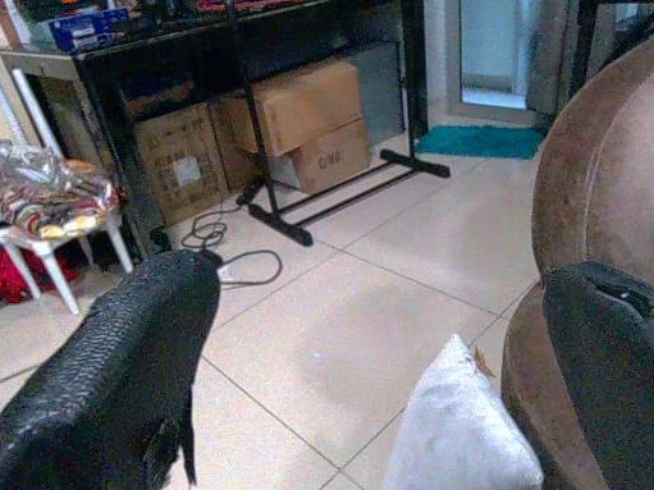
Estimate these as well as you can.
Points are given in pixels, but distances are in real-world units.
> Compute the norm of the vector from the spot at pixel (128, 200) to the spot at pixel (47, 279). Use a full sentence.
Measured point to point, the spot at pixel (128, 200) and the spot at pixel (47, 279) are 0.40 m apart.
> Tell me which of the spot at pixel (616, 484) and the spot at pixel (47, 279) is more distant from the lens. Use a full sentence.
Comparing the spot at pixel (616, 484) with the spot at pixel (47, 279), the object at greater depth is the spot at pixel (47, 279).
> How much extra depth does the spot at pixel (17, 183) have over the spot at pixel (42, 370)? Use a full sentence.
How much farther the spot at pixel (17, 183) is than the spot at pixel (42, 370) from the camera: 1.32 m.
